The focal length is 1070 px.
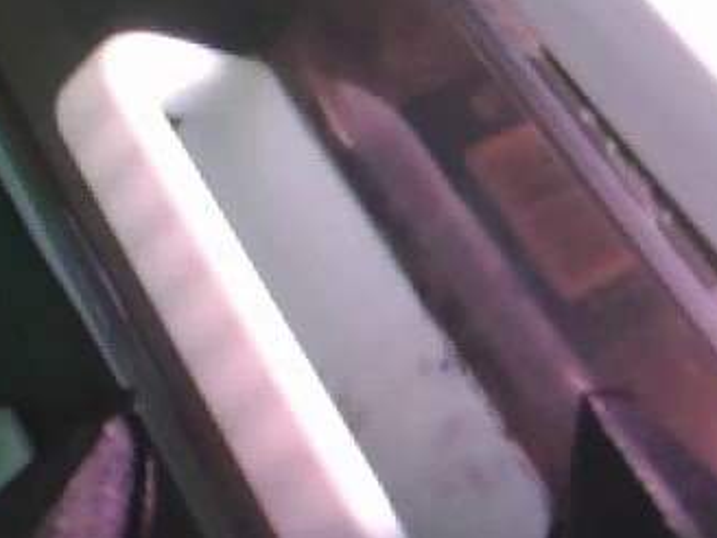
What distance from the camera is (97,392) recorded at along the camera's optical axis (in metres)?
0.18

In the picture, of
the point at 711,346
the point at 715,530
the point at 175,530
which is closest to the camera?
the point at 715,530

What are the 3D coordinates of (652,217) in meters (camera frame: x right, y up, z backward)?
(0.036, 0.006, -0.132)

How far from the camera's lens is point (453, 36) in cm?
13.7

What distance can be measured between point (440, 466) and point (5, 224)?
10.0cm

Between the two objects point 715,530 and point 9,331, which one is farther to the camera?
point 9,331

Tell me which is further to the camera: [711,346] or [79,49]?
[79,49]

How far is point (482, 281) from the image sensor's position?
5.23 inches

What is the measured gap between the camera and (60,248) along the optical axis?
17.6cm

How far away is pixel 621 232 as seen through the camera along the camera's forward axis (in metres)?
0.13

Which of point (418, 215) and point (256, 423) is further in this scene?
point (418, 215)

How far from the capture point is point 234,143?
146 millimetres

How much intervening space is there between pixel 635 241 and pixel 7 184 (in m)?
0.11

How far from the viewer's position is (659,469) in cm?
10.1

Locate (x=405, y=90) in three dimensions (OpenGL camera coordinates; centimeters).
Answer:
(0.6, 2.3, -13.9)

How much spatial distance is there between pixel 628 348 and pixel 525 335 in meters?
0.01

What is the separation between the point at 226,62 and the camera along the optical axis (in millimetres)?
142

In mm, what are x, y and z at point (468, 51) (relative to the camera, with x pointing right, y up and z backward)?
(14, 28, -136)

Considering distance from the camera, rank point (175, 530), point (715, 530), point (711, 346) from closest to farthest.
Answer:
1. point (715, 530)
2. point (711, 346)
3. point (175, 530)

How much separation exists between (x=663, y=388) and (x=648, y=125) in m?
0.03

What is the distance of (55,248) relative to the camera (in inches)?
6.99
